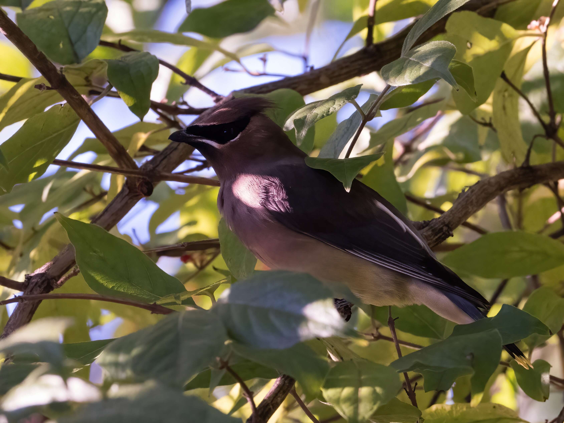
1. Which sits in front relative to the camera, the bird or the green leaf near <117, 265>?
The green leaf
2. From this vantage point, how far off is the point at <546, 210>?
0.376 metres
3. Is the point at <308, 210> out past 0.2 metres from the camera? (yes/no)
Yes
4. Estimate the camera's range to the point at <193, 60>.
0.384 metres
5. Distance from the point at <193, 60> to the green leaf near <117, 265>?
0.159 metres
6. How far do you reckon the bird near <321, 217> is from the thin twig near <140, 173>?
0.072 metres
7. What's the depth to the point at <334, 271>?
0.320 metres
